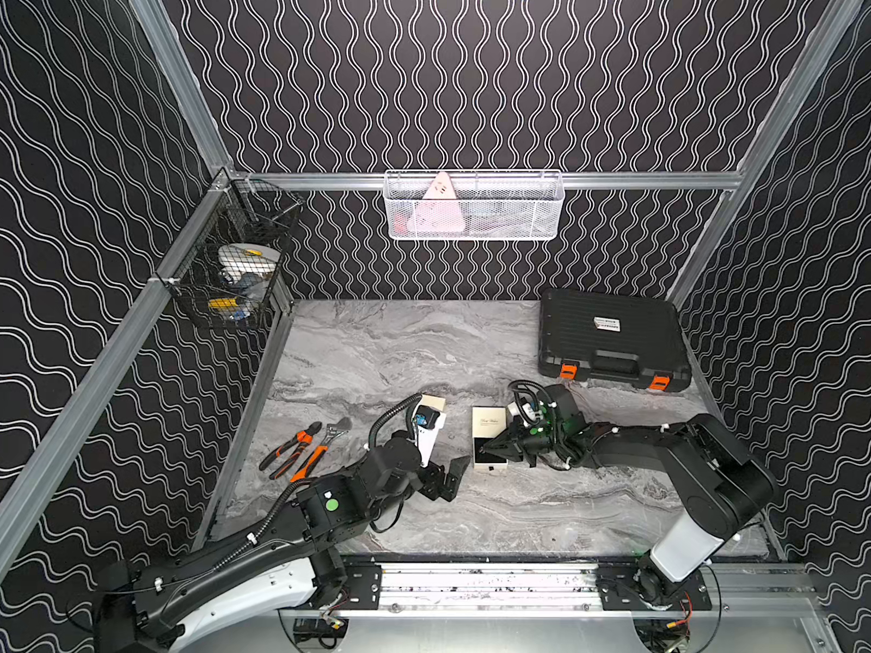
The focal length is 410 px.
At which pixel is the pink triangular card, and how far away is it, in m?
(441, 211), 0.878 m
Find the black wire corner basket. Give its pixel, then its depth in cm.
(225, 272), 84.6 cm
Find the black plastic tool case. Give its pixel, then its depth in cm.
(583, 336), 106.5 cm
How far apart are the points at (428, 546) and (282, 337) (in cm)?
71.1
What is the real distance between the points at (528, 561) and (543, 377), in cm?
43.8
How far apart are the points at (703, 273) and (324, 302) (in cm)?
110.1
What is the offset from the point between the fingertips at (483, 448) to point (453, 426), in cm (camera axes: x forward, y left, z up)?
9.4, 6.5, 2.7
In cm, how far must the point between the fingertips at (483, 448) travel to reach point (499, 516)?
14.3
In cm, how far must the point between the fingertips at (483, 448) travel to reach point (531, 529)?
18.7
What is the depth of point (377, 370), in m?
1.082
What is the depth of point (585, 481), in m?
0.889
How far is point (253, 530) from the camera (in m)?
0.495
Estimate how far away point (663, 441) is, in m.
0.520
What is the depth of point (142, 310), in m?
0.670
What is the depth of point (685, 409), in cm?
100.5
